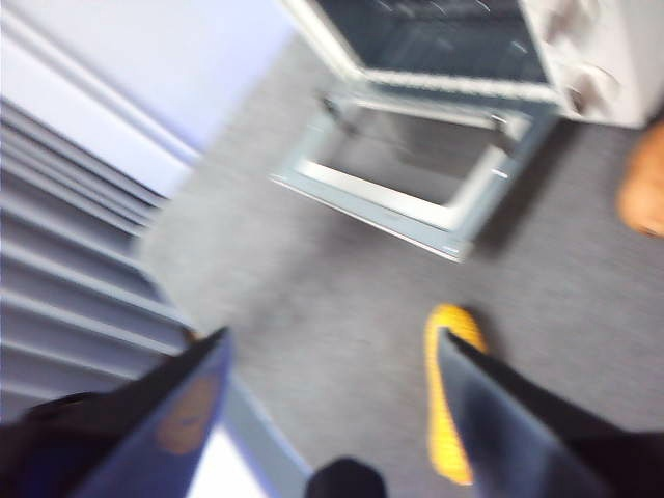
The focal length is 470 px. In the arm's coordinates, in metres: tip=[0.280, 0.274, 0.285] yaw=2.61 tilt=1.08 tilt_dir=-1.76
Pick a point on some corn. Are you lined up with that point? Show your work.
Corn: pixel (439, 419)
Going straight down, the gripper lands at: (548, 478)
Gap right in the image ≈ -0.060 m
Gap up in the image ≈ 0.038 m
Image right, in the arm's axes = (cos(yaw), sin(yaw)) = (cos(2.61), sin(2.61)) = (-0.862, 0.507)
Image up, in the arm's axes = (-sin(yaw), cos(yaw)) = (-0.507, -0.862)
Move = gap right × image right + gap up × image up = -0.060 × (-0.862, 0.507) + 0.038 × (-0.507, -0.862) = (0.032, -0.063) m
Goal = tip + move = (0.280, 0.274) + (0.032, -0.063) = (0.312, 0.211) m
Length of the move = √(0.032² + (-0.063)²) = 0.071 m
Lined up (within 0.02 m)? 0.071 ≥ 0.02, so no
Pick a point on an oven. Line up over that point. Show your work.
Oven: pixel (591, 53)
Going straight down, the gripper lands at: (548, 478)
Gap right in the image ≈ 0.112 m
Gap up in the image ≈ 0.234 m
Image right, in the arm's axes = (cos(yaw), sin(yaw)) = (cos(2.61), sin(2.61)) = (-0.862, 0.507)
Image up, in the arm's axes = (-sin(yaw), cos(yaw)) = (-0.507, -0.862)
Move = gap right × image right + gap up × image up = 0.112 × (-0.862, 0.507) + 0.234 × (-0.507, -0.862) = (-0.215, -0.145) m
Goal = tip + move = (0.280, 0.274) + (-0.215, -0.145) = (0.065, 0.129) m
Length of the move = √((-0.215)² + (-0.145)²) = 0.259 m
Lined up already (within 0.02 m)? 0.259 ≥ 0.02, so no
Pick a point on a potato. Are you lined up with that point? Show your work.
Potato: pixel (645, 191)
Going straight down, the gripper lands at: (548, 478)
Gap right in the image ≈ 0.114 m
Gap up in the image ≈ 0.155 m
Image right, in the arm's axes = (cos(yaw), sin(yaw)) = (cos(2.61), sin(2.61)) = (-0.862, 0.507)
Image up, in the arm's axes = (-sin(yaw), cos(yaw)) = (-0.507, -0.862)
Move = gap right × image right + gap up × image up = 0.114 × (-0.862, 0.507) + 0.155 × (-0.507, -0.862) = (-0.177, -0.076) m
Goal = tip + move = (0.280, 0.274) + (-0.177, -0.076) = (0.103, 0.198) m
Length of the move = √((-0.177)² + (-0.076)²) = 0.193 m
Lined up (within 0.02 m)? 0.193 ≥ 0.02, so no
